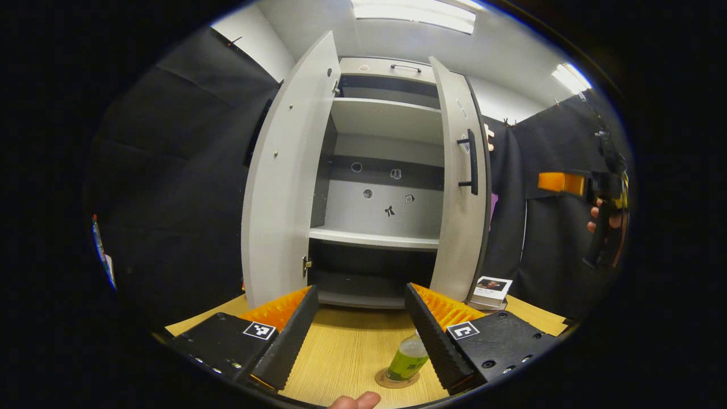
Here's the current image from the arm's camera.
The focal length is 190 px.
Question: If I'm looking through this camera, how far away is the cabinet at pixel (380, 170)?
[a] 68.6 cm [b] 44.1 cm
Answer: [a] 68.6 cm

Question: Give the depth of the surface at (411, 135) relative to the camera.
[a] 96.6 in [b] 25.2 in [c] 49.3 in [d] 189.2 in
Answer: [b] 25.2 in

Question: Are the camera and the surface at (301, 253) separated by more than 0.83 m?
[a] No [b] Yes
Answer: [a] No

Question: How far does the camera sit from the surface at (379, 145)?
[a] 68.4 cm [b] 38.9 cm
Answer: [a] 68.4 cm

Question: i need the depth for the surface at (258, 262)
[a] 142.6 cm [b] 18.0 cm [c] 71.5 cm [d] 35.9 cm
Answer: [b] 18.0 cm

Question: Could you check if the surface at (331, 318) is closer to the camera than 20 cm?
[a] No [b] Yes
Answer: [a] No

